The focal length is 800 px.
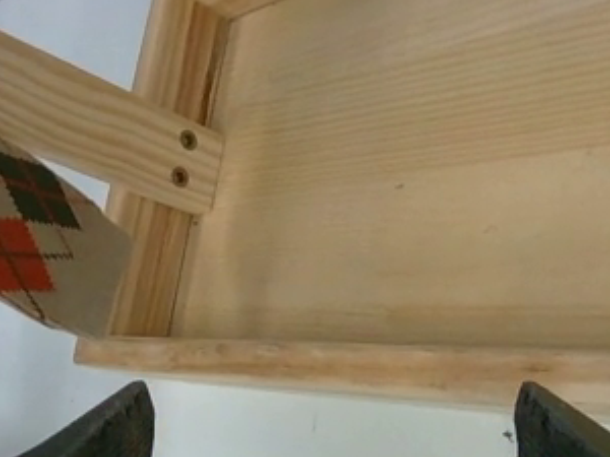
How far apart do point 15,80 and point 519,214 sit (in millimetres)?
242

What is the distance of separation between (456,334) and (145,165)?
0.666 feet

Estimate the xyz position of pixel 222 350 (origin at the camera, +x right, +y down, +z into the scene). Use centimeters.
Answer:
(-3.5, 5.2, 33.6)

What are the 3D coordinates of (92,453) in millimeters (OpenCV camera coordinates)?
(-30, 32, 111)

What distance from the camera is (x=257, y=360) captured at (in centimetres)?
31.9

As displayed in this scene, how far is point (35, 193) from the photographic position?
36.4cm

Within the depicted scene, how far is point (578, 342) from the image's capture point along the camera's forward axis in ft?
0.893

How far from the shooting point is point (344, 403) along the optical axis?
1.143ft

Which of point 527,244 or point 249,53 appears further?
point 249,53

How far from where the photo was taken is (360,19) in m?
0.410

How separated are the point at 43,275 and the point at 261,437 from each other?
126mm

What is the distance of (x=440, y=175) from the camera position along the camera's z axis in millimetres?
341

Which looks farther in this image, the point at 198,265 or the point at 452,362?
the point at 198,265

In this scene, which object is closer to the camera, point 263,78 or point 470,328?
point 470,328

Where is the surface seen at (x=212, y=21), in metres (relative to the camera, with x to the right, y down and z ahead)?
(-0.055, -0.123, 0.488)

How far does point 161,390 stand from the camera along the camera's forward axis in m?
0.449

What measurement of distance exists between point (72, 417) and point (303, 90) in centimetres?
26.0

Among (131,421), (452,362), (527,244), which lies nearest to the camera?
(131,421)

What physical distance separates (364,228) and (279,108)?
10.6 centimetres

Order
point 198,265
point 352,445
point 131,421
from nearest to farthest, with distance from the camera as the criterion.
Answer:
1. point 131,421
2. point 352,445
3. point 198,265

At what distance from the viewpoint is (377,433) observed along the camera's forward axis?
330 millimetres

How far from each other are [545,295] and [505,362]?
59mm

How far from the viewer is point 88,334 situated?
1.178 ft
